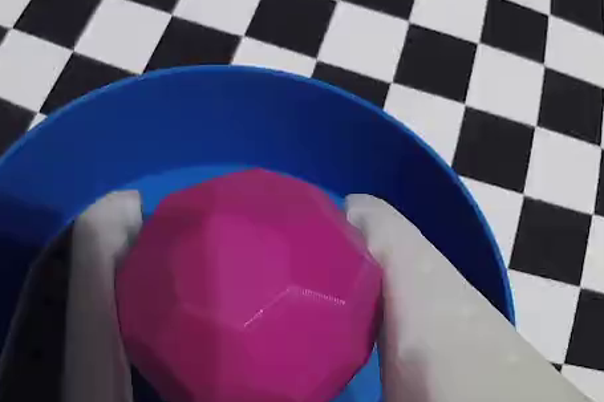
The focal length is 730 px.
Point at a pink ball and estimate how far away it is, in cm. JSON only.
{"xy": [248, 304], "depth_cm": 8.1}
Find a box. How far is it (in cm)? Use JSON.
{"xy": [223, 113], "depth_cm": 15.3}
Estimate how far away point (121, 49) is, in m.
0.19
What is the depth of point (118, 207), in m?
0.11
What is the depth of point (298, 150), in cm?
16.2
